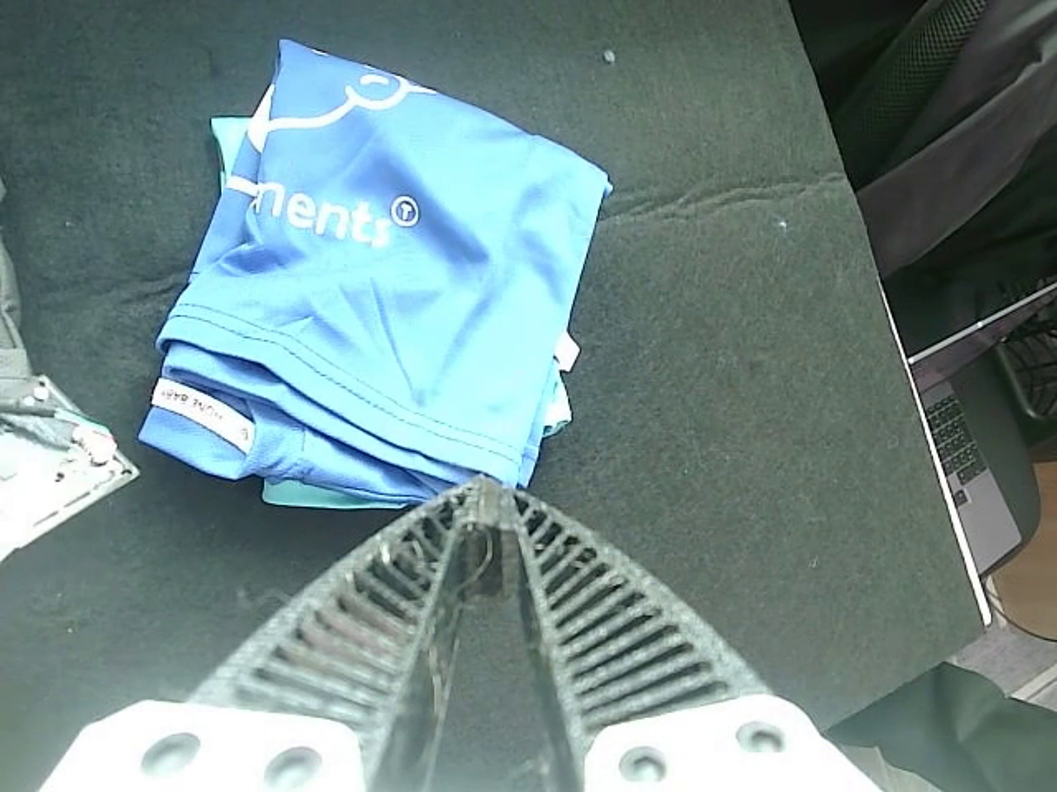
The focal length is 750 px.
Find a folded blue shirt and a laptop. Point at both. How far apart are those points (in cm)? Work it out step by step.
Folded blue shirt: at (398, 279), depth: about 32.4 cm
Laptop: at (968, 446), depth: about 92.8 cm
Difference across the image: about 61.5 cm
Depth difference = 92.8 - 32.4 = 60.4 cm
Straight-line distance = sqrt(difference across the image^2 + depth difference^2) = sqrt(61.5^2 + 60.4^2) = 86.2 cm
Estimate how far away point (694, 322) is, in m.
0.435
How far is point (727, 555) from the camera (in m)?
0.414
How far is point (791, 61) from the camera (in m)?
0.503
